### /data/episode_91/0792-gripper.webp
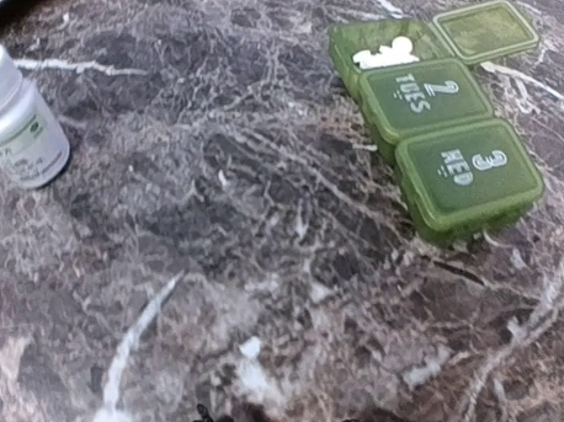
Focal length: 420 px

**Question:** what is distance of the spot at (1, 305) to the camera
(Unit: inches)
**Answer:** approx. 4.7 inches

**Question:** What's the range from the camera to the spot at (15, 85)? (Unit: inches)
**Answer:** approx. 4.5 inches

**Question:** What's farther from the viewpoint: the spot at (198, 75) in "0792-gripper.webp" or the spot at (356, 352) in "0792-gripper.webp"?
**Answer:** the spot at (198, 75) in "0792-gripper.webp"

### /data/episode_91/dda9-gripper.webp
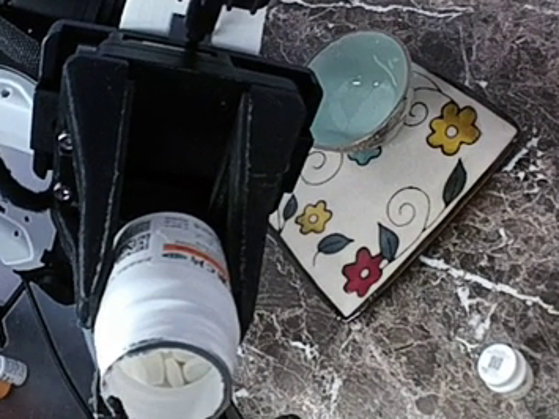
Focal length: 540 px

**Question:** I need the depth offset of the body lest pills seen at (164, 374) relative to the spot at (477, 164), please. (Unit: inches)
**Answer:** approx. -12.2 inches

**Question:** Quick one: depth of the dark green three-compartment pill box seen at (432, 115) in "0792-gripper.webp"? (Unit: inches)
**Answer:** approx. 4.7 inches

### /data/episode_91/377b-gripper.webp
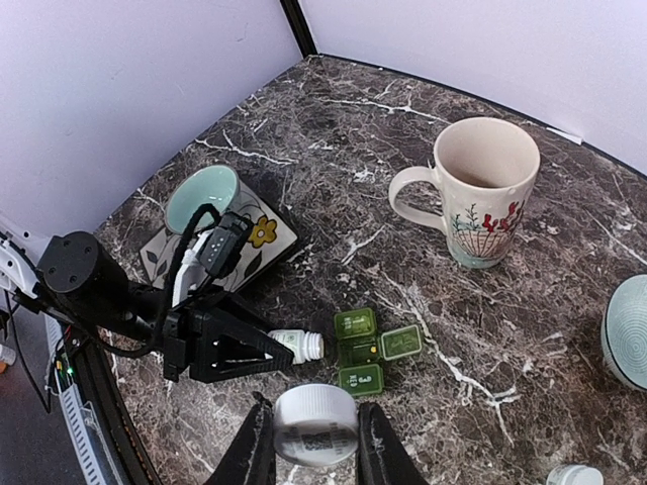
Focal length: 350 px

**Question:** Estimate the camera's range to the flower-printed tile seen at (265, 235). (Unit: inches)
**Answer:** approx. 18.0 inches

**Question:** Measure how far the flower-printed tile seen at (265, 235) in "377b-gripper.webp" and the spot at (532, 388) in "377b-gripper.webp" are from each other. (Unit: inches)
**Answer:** approx. 14.3 inches

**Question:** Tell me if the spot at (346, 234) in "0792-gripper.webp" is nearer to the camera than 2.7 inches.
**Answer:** no

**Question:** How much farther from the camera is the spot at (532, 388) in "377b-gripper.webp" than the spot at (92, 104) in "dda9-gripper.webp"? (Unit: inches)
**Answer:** 4.6 inches

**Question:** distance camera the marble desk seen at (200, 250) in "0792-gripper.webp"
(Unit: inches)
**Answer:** approx. 5.0 inches

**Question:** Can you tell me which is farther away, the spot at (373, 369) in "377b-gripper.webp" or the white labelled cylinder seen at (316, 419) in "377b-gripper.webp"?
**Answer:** the spot at (373, 369) in "377b-gripper.webp"

